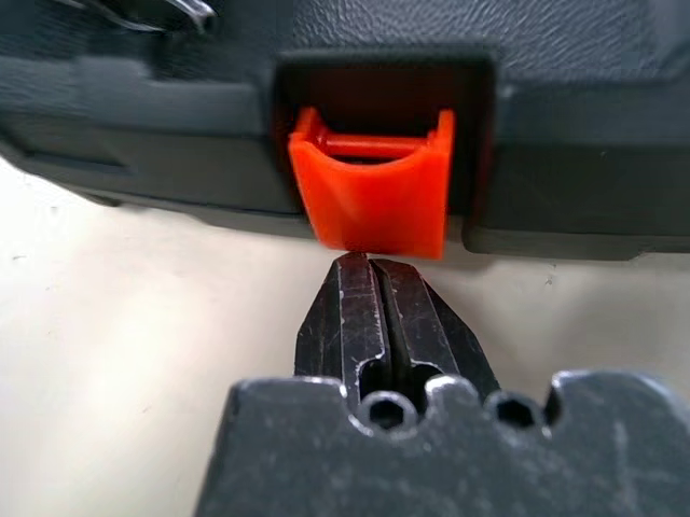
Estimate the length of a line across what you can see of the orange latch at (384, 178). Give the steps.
Actual span ≈ 2.7 cm
Opposite edges: (293, 171), (449, 184)
Span in pixels = √((449 - 293)² + (184 - 171)²) = 157 px
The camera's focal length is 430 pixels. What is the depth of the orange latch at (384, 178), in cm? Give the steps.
Distance = focal length · actual span / span in pixels = 430 · 2.7 / 157 = 7.4 cm
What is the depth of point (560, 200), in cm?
7.1
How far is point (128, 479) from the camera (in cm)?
10.5
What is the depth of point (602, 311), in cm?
9.5
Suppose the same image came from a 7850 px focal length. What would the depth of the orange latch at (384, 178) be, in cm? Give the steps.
Distance = focal length · actual span / span in pixels = 7850 · 2.7 / 157 = 135.0 cm
